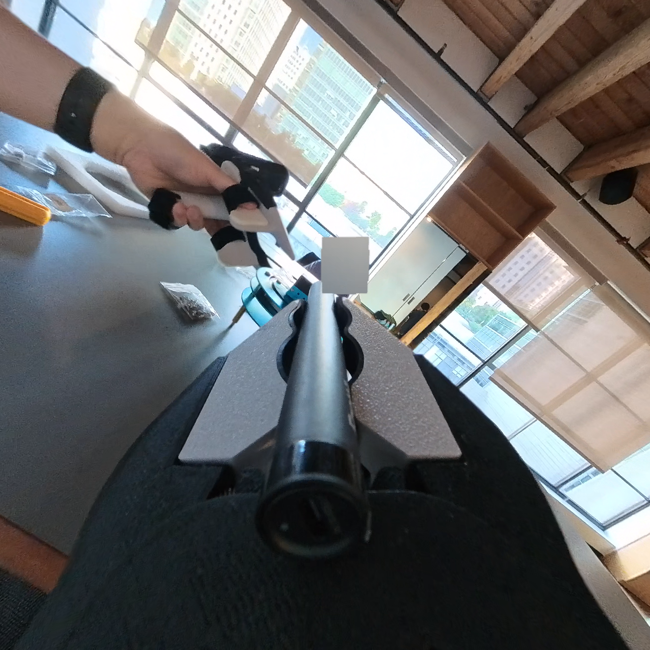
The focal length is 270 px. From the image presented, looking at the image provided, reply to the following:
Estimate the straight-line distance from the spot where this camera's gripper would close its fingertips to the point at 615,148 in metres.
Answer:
3.70

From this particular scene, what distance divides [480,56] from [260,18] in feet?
7.71

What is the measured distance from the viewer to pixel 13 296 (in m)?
0.17

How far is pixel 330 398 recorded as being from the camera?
0.06m

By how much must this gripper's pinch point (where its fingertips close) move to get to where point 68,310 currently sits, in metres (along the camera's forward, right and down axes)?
(0.039, -0.180, 0.003)

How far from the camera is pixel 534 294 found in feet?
11.22

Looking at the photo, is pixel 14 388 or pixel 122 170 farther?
pixel 122 170

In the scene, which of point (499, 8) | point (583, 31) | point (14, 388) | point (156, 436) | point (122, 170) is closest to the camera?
point (156, 436)

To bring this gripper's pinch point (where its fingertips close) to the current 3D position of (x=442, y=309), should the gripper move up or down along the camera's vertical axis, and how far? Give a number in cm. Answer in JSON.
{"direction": "up", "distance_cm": 16.6}

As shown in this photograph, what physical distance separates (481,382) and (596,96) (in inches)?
127.61

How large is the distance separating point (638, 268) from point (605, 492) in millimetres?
3616

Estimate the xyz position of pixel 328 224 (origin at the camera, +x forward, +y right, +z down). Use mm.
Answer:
(3599, 47, -1320)

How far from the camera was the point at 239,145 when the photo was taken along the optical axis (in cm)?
340.0

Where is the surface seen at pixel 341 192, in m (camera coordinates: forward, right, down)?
(3.454, 0.212, -1.679)

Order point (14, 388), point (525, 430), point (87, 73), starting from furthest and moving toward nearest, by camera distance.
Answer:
point (525, 430) → point (87, 73) → point (14, 388)

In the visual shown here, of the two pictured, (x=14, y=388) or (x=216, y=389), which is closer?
(x=216, y=389)

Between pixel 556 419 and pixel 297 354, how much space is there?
16.968ft

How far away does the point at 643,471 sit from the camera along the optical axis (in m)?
4.09

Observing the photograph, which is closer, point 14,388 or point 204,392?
point 204,392

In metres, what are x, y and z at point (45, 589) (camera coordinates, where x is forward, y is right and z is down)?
(0.106, -0.108, 0.103)

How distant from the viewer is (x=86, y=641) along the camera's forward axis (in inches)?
1.47

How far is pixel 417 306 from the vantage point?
10.607 feet

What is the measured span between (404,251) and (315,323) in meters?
3.11

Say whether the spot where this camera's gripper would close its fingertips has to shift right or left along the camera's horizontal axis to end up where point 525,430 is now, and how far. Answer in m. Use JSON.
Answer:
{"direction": "right", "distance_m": 3.054}

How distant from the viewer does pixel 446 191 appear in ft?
9.10

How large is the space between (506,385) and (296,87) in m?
4.60

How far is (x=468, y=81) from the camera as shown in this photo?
272.7 centimetres
